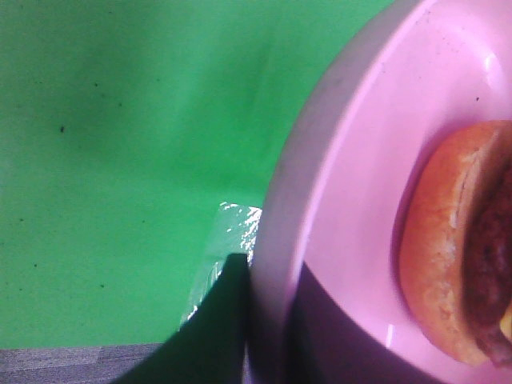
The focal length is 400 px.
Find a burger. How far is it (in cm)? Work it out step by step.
Location: (456, 239)
Endpoints: (454, 132), (454, 358)
Size in pixels = 358 - 132 = 226 px
Real size ≈ 8.8 cm
Distance = focal length × real size / size in pixels = 400 × 8.8 / 226 = 15.6 cm
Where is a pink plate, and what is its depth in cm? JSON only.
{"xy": [336, 207], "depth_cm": 13.5}
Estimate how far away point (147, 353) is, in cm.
28.5
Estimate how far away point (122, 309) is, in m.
0.27
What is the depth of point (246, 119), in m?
0.29
